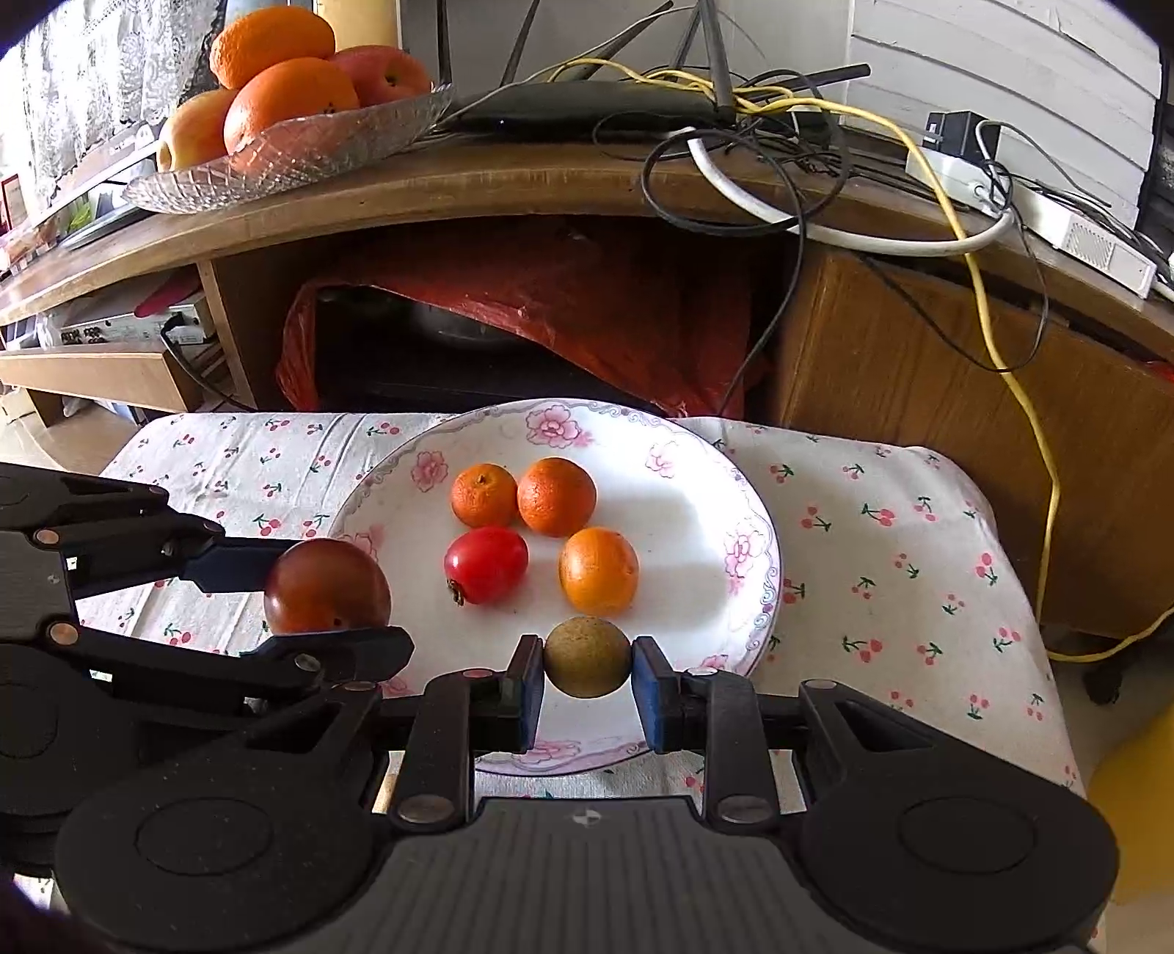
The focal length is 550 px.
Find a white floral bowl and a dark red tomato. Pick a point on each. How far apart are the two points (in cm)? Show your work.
White floral bowl: at (695, 521), depth: about 23.8 cm
Dark red tomato: at (486, 561), depth: about 20.6 cm
Difference in the image plane: about 8.7 cm
Depth difference = 23.8 - 20.6 = 3.2 cm
Total distance = sqrt(difference in the image plane^2 + depth difference^2) = sqrt(8.7^2 + 3.2^2) = 9.3 cm
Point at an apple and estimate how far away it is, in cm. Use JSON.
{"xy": [385, 74], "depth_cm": 24.3}
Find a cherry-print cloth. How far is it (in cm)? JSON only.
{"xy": [902, 597], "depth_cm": 22.0}
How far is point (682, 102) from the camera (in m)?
0.290
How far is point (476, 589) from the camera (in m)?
0.206
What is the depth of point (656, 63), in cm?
40.4
